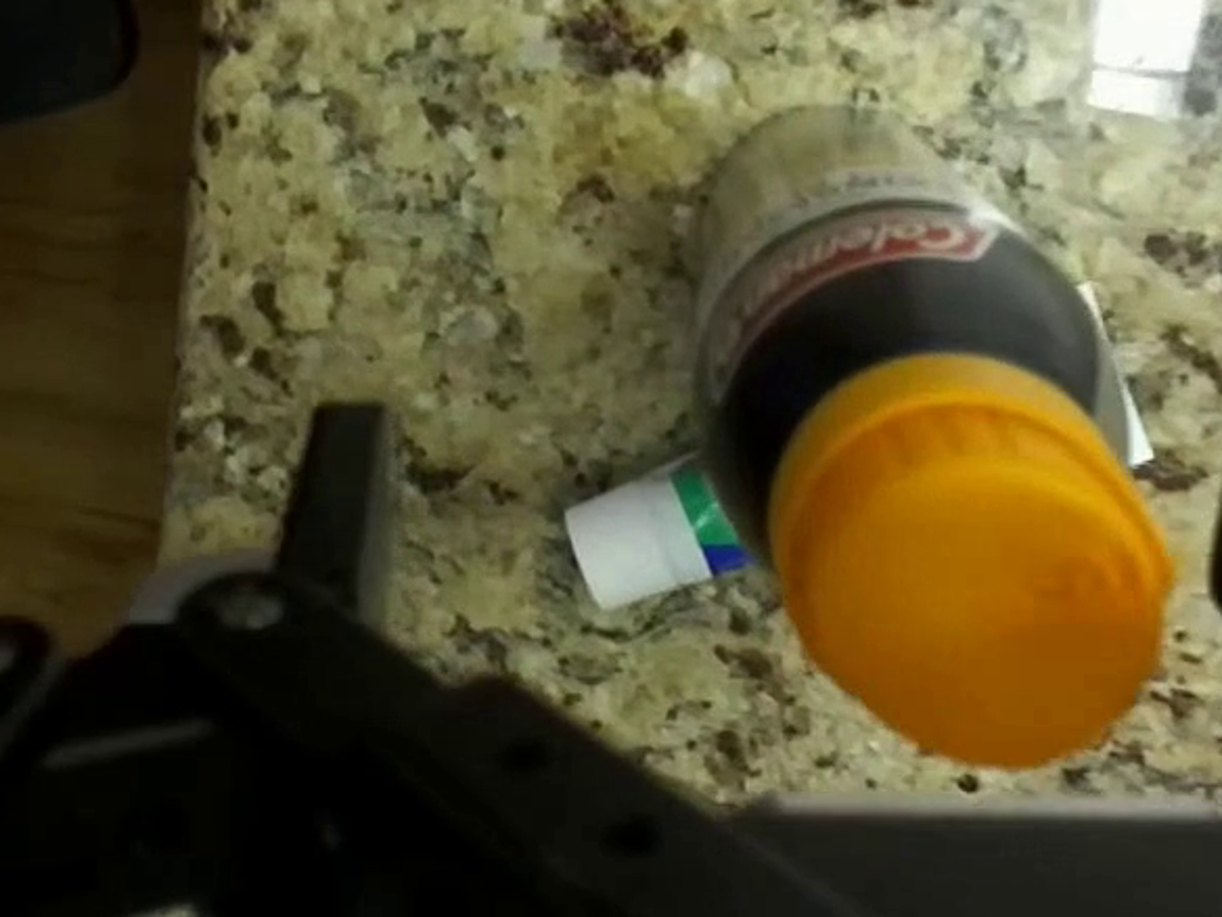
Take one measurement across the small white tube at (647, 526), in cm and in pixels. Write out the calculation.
Physical size: about 2.4 cm
Edges: (628, 482), (676, 589)
Size in the image = sqrt((676 - 628)^2 + (589 - 482)^2) = 117 px
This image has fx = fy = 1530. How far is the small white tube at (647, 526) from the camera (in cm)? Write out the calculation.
Depth = focal length * physical size / size in the image = 1530 * 2.4 / 117 = 31.4 cm
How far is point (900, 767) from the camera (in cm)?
34.2
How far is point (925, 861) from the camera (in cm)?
9.1
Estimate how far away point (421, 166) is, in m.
0.332
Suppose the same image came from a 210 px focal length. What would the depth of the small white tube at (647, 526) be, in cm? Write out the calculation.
Depth = focal length * physical size / size in the image = 210 * 2.4 / 117 = 4.3 cm
